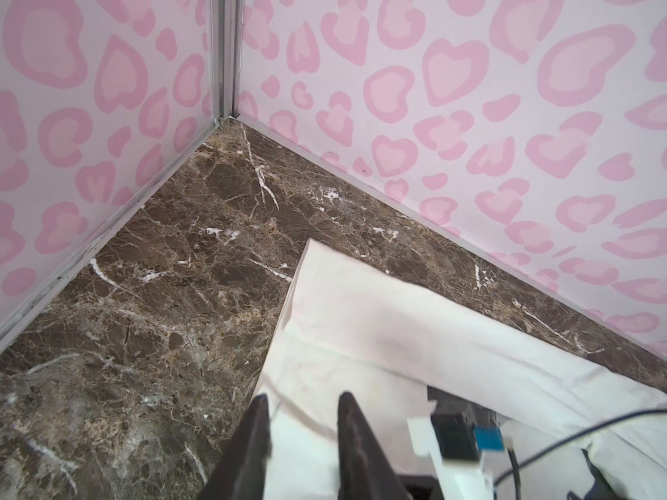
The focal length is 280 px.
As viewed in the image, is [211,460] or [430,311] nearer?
[211,460]

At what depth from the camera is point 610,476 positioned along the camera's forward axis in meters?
0.40

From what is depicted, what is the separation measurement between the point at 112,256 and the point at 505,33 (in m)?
0.49

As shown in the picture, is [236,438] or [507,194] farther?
[507,194]

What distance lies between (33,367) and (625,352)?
0.81 meters

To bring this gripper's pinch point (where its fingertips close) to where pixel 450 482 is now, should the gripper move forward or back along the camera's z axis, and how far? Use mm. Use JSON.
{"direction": "forward", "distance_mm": 128}

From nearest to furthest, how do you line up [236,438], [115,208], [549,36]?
[236,438], [549,36], [115,208]

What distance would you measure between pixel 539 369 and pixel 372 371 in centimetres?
25.6

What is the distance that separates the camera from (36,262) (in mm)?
282

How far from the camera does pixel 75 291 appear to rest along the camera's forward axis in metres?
0.27

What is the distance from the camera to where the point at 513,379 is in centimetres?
41.2

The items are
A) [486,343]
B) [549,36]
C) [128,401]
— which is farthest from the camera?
[486,343]

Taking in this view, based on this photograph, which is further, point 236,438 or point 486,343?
point 486,343

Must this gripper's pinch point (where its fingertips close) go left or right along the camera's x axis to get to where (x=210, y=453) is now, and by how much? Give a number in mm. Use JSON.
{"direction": "left", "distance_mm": 109}

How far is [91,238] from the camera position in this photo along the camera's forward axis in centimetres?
34.0

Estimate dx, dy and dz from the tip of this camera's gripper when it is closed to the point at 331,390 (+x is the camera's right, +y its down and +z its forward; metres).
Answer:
(0.006, 0.101, 0.229)

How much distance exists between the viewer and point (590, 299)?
1.764ft

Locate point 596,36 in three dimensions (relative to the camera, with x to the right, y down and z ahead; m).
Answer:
(0.251, -0.194, 0.300)

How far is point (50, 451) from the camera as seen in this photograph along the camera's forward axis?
0.715ft

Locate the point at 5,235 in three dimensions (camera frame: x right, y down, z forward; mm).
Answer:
(-319, -13, 238)

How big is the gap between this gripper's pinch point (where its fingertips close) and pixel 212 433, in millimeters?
236

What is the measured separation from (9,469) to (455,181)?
0.59 metres

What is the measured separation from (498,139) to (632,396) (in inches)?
16.51

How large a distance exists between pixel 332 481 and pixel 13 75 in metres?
0.44

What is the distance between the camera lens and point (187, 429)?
260 mm

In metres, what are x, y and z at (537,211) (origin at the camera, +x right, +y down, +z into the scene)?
(0.298, -0.054, 0.452)

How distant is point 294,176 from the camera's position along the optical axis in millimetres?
447
